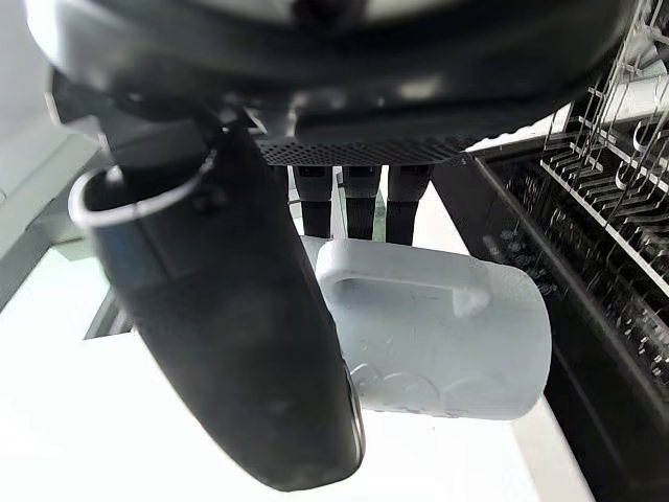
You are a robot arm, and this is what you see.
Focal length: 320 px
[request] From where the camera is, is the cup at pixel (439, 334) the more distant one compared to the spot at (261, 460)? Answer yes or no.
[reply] Yes
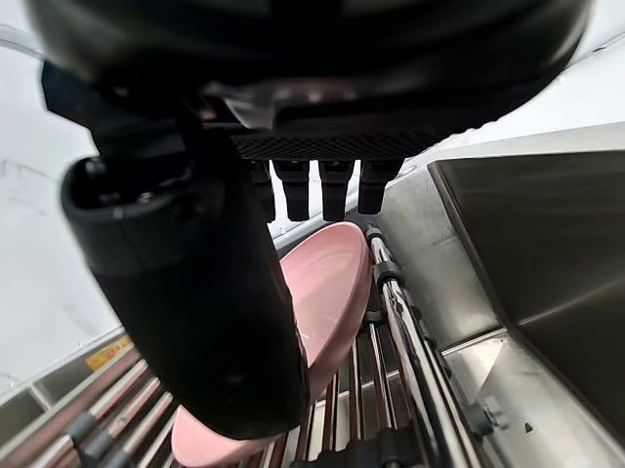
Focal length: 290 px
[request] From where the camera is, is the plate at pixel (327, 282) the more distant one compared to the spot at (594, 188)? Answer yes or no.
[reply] Yes
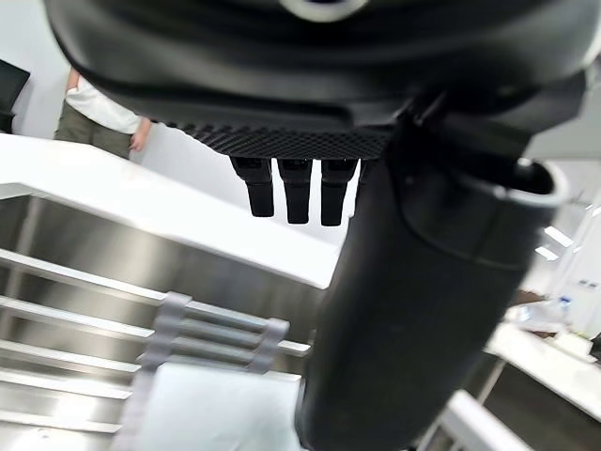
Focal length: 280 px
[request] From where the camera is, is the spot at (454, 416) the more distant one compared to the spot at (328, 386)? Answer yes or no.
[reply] Yes
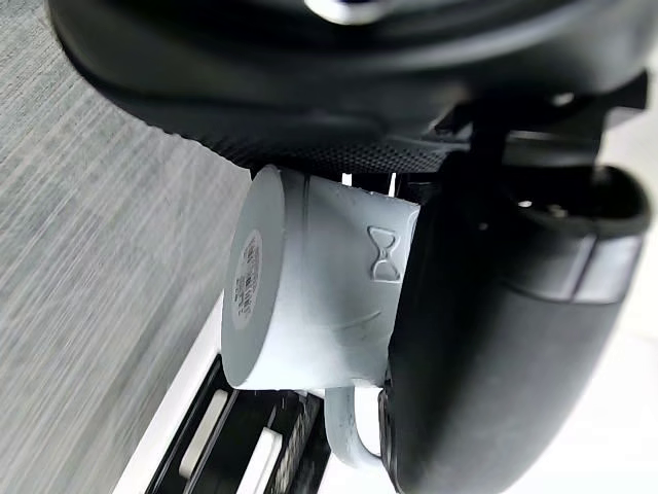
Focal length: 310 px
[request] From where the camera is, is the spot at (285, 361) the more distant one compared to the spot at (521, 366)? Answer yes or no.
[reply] Yes
